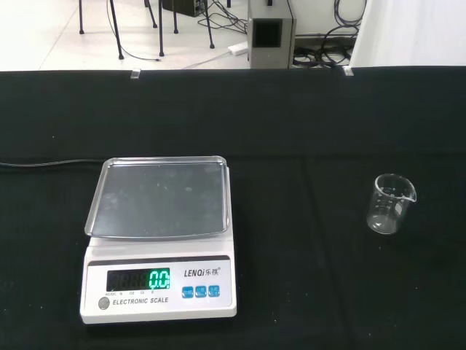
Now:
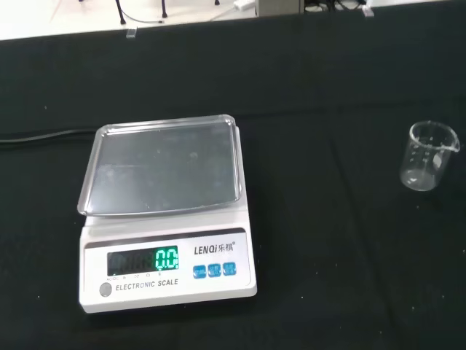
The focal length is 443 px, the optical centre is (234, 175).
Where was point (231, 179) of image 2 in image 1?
[220, 213]
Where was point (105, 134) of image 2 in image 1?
[111, 166]
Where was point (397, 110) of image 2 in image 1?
[368, 162]
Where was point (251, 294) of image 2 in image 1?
[231, 315]
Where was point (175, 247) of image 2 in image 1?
[168, 269]
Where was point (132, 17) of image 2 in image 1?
[130, 53]
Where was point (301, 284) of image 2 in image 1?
[276, 308]
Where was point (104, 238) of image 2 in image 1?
[106, 257]
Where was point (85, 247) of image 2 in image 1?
[88, 265]
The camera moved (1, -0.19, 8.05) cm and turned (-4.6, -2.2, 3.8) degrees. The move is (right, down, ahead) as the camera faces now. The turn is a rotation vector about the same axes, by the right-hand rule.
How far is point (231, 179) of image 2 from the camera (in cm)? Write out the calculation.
Same point in image 1: (220, 213)
Lens distortion: small
Without the rotation = (220, 213) rotated by (4.6, 2.2, -3.8) degrees = (238, 178)
Disparity in x = 238 − 231 = 7 px, too small to triangulate
Estimated depth ≈ 52.1 cm
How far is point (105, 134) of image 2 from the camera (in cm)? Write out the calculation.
Same point in image 1: (111, 166)
Lens distortion: small
Without the rotation = (111, 166) rotated by (4.6, 2.2, -3.8) degrees = (127, 138)
Disparity in x = 127 − 105 = 22 px
Pixels from centre = 127 − 234 = -107 px
Depth = (focal length × move right − pixels from centre × move ahead) / disparity = (443 × 1 − (-107) × 8.05) / 22 = (443 − (-861.35)) / 22 = 1304.35 / 22 = 59.3 cm
